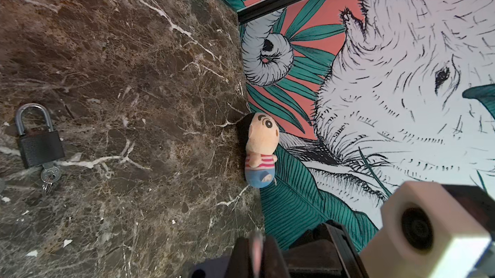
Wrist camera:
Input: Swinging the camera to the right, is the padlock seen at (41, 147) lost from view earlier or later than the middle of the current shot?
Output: earlier
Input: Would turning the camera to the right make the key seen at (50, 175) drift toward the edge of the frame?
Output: yes
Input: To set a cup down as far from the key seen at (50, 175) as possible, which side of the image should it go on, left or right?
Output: right
